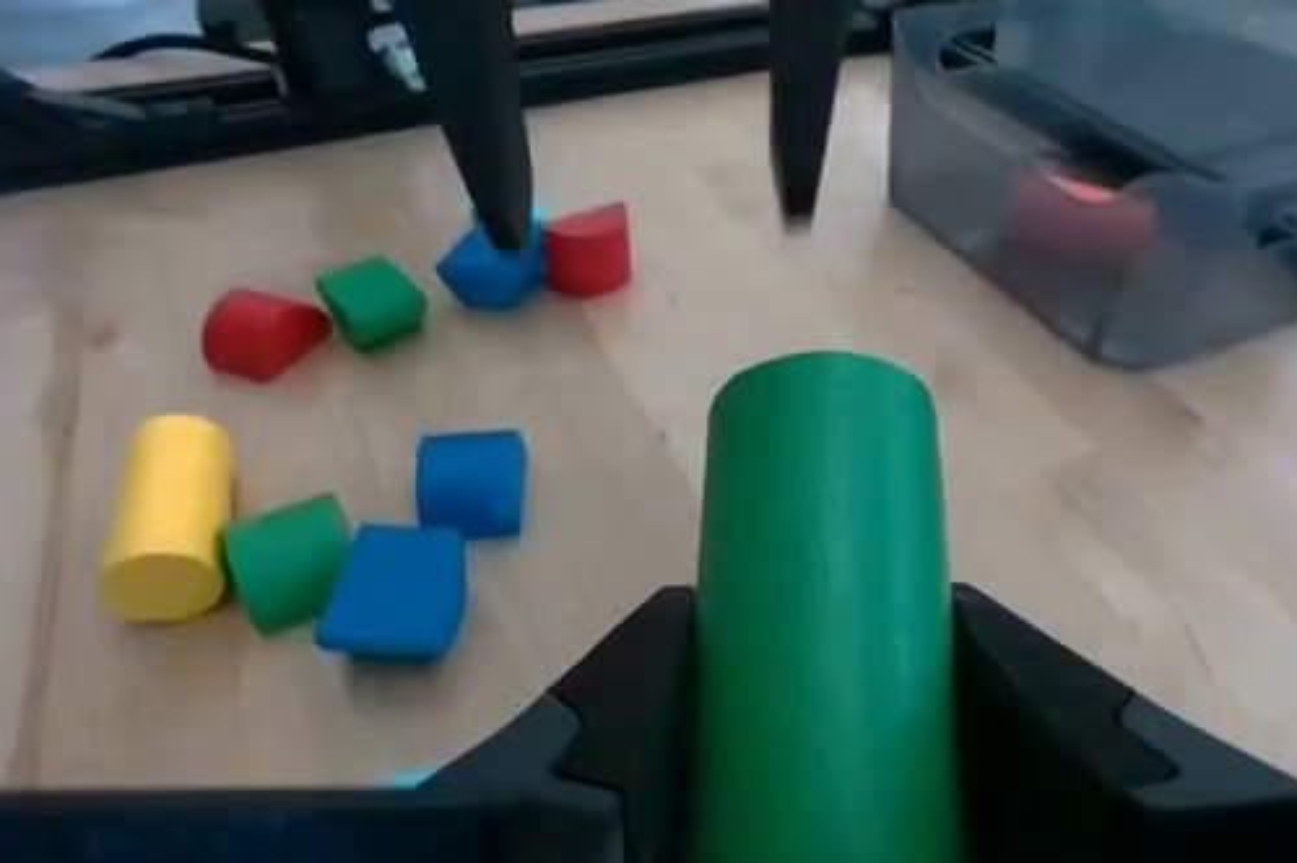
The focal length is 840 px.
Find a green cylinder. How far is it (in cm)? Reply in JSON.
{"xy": [822, 822], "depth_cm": 7.6}
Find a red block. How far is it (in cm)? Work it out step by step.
Pixel: (263, 328)
Opposite edges: (255, 377), (275, 296)
Apparent size = √((275 - 255)² + (377 - 296)²) = 83 px
Real size ≈ 3.1 cm
Distance from the camera = focal length · real size / apparent size = 840 · 3.1 / 83 = 31.4 cm
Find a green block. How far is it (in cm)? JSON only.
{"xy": [287, 544], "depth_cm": 23.5}
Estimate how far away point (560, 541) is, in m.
0.264
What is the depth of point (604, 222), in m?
0.351
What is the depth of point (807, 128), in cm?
10.6
